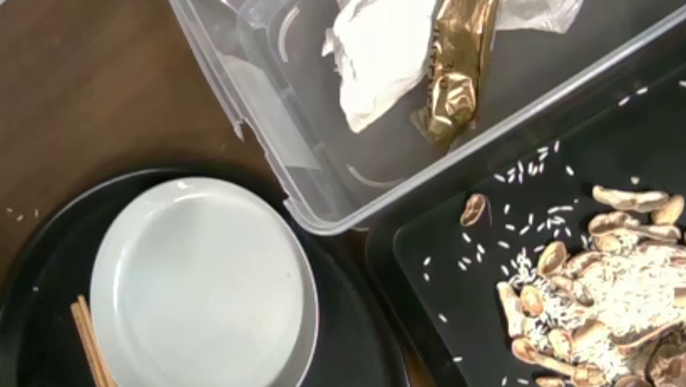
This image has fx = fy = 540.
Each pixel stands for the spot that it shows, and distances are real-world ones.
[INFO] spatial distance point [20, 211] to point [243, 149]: 8.6 inches
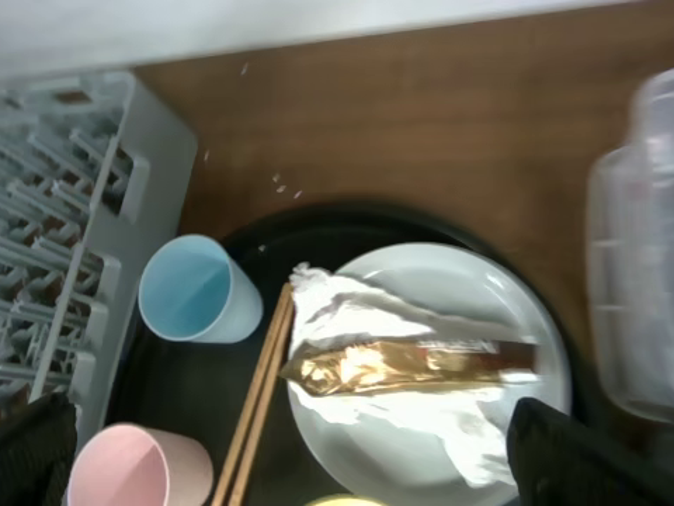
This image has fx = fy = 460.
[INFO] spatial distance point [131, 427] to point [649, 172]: 13.5 inches
